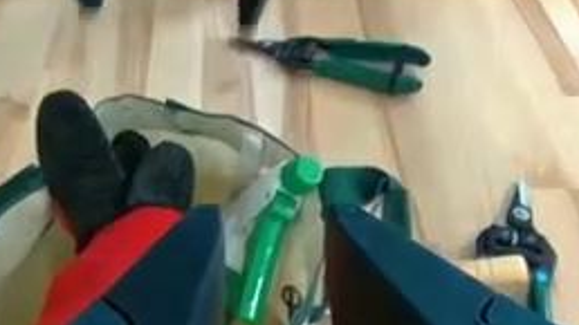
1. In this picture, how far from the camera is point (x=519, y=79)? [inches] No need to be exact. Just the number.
24
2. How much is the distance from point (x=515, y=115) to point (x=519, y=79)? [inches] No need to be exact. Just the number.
2
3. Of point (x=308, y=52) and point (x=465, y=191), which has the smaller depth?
point (x=465, y=191)
